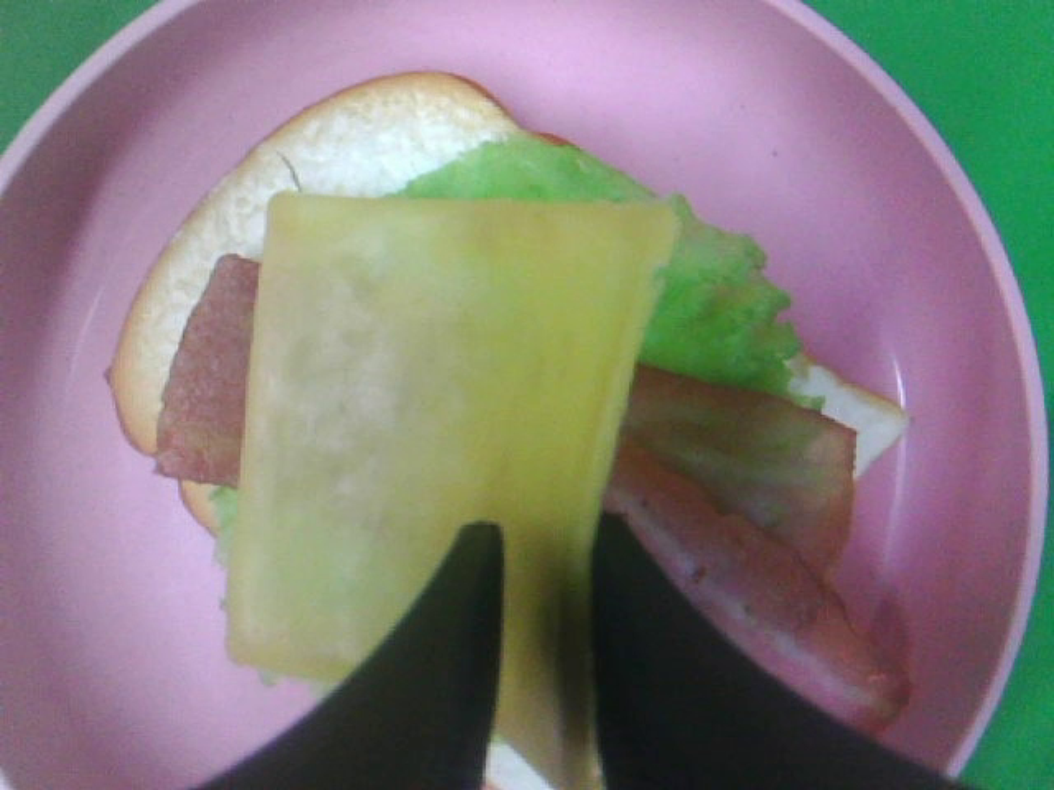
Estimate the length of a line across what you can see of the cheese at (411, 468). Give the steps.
Physical size ≈ 5.7 cm
Edge pixels: (244, 446), (602, 495)
Apparent size = √((602 − 244)² + (495 − 446)²) = 361 px
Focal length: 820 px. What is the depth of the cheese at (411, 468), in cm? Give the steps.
Depth = focal length × physical size ÷ apparent size = 820 × 5.7 ÷ 361 = 12.9 cm
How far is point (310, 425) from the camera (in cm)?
12.8
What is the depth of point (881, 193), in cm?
16.6
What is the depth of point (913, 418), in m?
0.175
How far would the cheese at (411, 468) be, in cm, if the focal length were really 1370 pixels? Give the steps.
Depth = focal length × physical size ÷ apparent size = 1370 × 5.7 ÷ 361 = 21.6 cm
